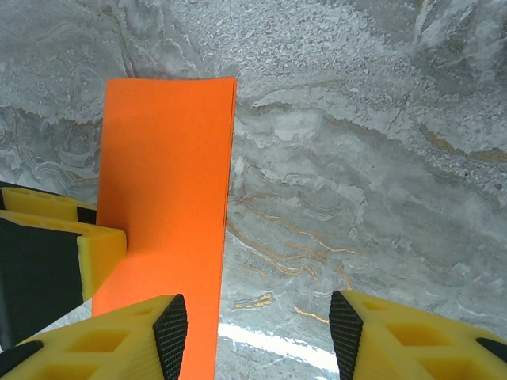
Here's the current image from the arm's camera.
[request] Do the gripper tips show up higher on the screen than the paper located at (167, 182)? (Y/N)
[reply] N
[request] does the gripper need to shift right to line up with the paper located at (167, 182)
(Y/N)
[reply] N
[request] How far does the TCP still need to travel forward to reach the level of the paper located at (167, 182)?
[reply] About 99 mm
